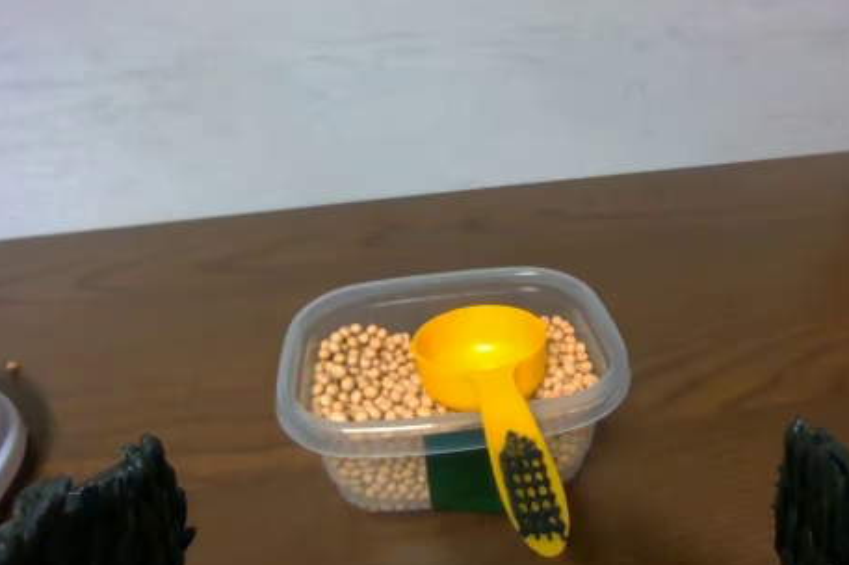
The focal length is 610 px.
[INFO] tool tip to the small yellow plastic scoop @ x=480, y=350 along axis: 7.6 in
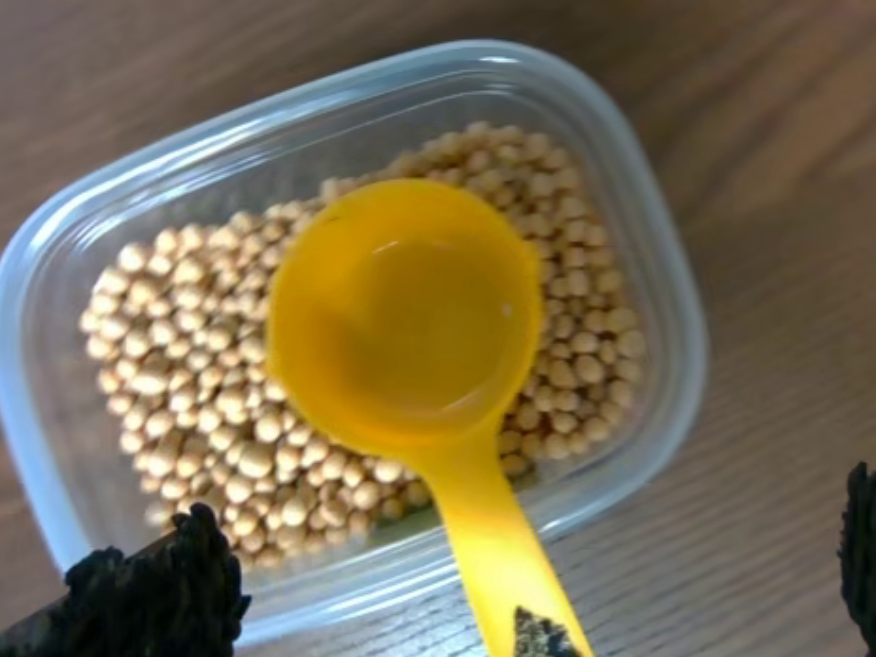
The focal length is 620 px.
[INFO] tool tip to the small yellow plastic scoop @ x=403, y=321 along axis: 2.9 in
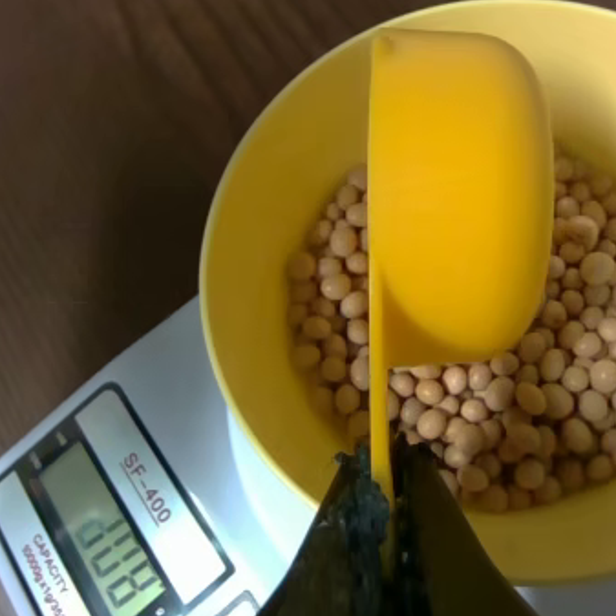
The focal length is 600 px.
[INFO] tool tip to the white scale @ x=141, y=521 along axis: 2.1 in
